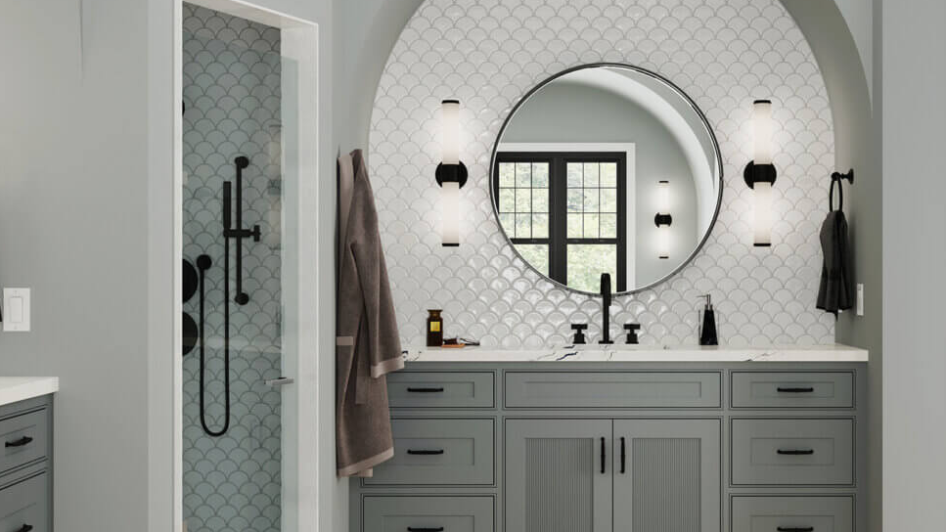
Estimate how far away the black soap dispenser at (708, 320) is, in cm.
422.3
